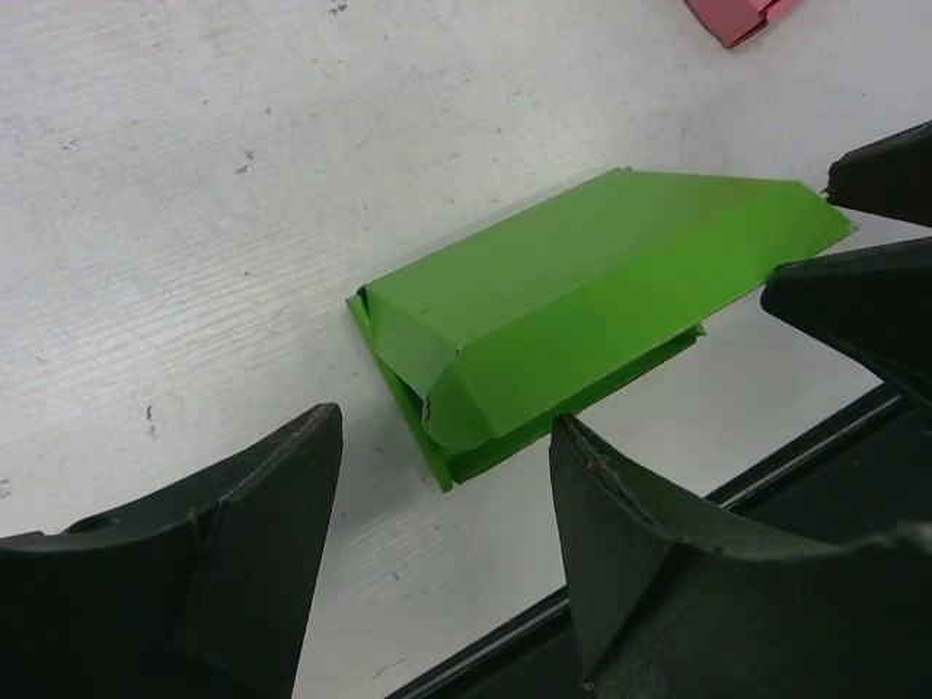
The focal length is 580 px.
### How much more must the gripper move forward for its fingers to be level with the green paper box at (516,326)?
0.4 inches

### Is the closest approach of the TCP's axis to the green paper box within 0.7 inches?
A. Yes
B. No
B

